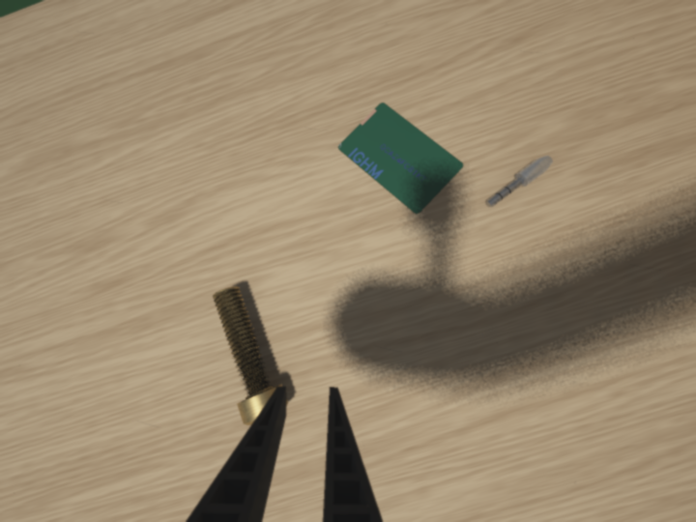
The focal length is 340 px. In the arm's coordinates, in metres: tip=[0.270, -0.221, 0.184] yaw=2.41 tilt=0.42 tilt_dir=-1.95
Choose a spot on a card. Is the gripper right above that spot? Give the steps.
Card: at (400, 158)
Where the gripper would land: (346, 366)
Gap right in the image ≈ 0.038 m
Gap up in the image ≈ 0.158 m
Image right, in the arm's axes = (cos(yaw), sin(yaw)) = (cos(2.41), sin(2.41)) = (-0.744, 0.668)
Image up, in the arm's axes = (-sin(yaw), cos(yaw)) = (-0.668, -0.744)
Move = gap right * image right + gap up * image up = 0.038 * (-0.744, 0.668) + 0.158 * (-0.668, -0.744) = (-0.134, -0.092) m
New position = tip + move = (0.270, -0.221) + (-0.134, -0.092) = (0.136, -0.313) m
Distance to move = sqrt((-0.134)^2 + (-0.092)^2) = 0.163 m
Lined up (within 0.02 m)? 0.163 >= 0.02, so no
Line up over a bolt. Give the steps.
Bolt: at (244, 352)
Where the gripper would land: (346, 366)
Gap right in the image ≈ -0.067 m
Gap up in the image ≈ 0.009 m
Image right, in the arm's axes = (cos(yaw), sin(yaw)) = (cos(2.41), sin(2.41)) = (-0.744, 0.668)
Image up, in the arm's axes = (-sin(yaw), cos(yaw)) = (-0.668, -0.744)
Move = gap right * image right + gap up * image up = -0.067 * (-0.744, 0.668) + 0.009 * (-0.668, -0.744) = (0.044, -0.051) m
New position = tip + move = (0.270, -0.221) + (0.044, -0.051) = (0.314, -0.272) m
Distance to move = sqrt(0.044^2 + (-0.051)^2) = 0.067 m
Lined up before the move (within 0.02 m)? 0.067 >= 0.02, so no
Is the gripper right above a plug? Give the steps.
Plug: at (522, 179)
Where the gripper would land: (346, 366)
Gap right in the image ≈ 0.124 m
Gap up in the image ≈ 0.134 m
Image right, in the arm's axes = (cos(yaw), sin(yaw)) = (cos(2.41), sin(2.41)) = (-0.744, 0.668)
Image up, in the arm's axes = (-sin(yaw), cos(yaw)) = (-0.668, -0.744)
Move = gap right * image right + gap up * image up = 0.124 * (-0.744, 0.668) + 0.134 * (-0.668, -0.744) = (-0.182, -0.017) m
New position = tip + move = (0.270, -0.221) + (-0.182, -0.017) = (0.088, -0.238) m
Distance to move = sqrt((-0.182)^2 + (-0.017)^2) = 0.183 m
Lined up (within 0.02 m)? 0.183 >= 0.02, so no
